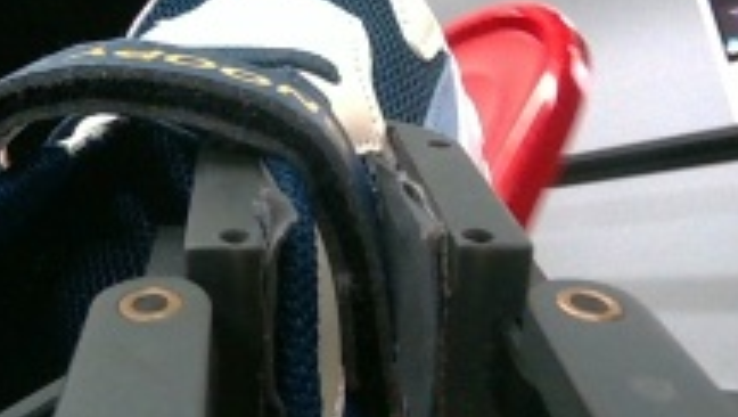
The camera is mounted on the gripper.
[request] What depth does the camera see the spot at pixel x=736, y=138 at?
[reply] 3.3 feet
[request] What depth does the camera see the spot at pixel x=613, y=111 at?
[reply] 5.5 feet
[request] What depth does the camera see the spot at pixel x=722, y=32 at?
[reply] 5.0 feet
